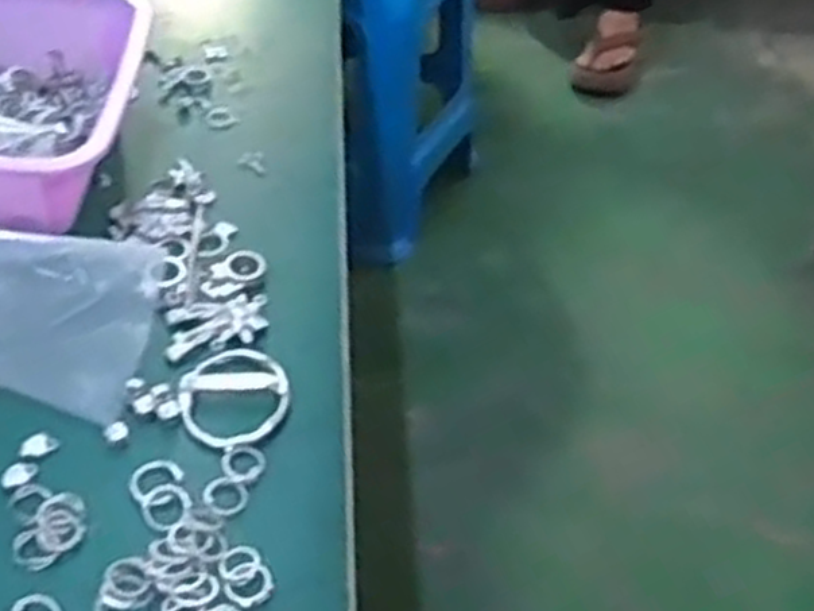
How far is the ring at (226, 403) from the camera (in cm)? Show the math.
Endpoints: (176, 400), (291, 401)
Actual size ≈ 6.4 cm
Size in pixels = √((291 - 176)² + (401 - 400)²) = 115 px
Focal length ≈ 1050 px
Distance from the camera = focal length × actual size / size in pixels = 1050 × 6.4 / 115 = 58.4 cm
